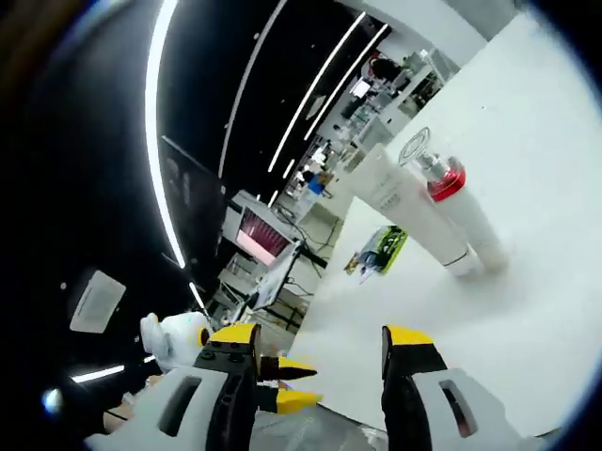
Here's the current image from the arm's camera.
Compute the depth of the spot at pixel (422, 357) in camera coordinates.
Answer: 64 millimetres.
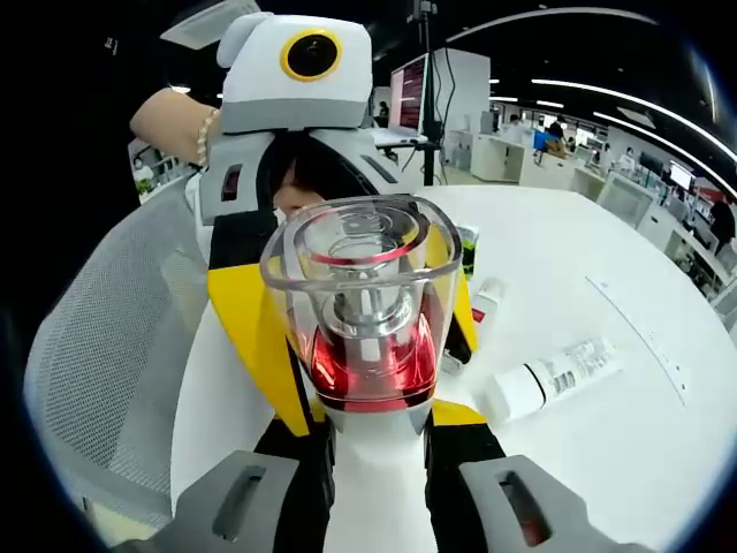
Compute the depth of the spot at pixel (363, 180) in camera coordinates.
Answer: 102 millimetres.
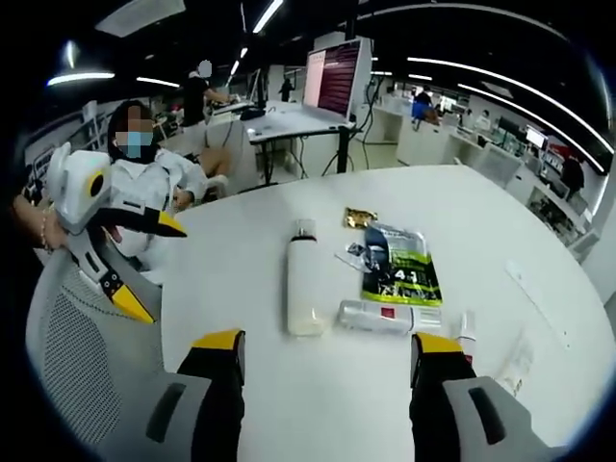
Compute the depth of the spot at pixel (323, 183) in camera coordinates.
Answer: 483 millimetres.
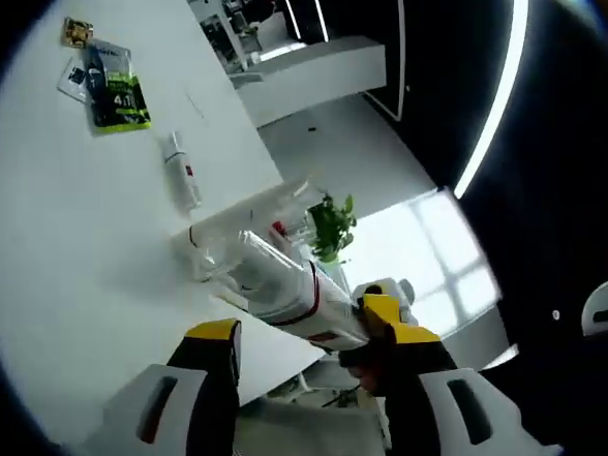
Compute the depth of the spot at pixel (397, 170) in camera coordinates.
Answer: 2858 millimetres.
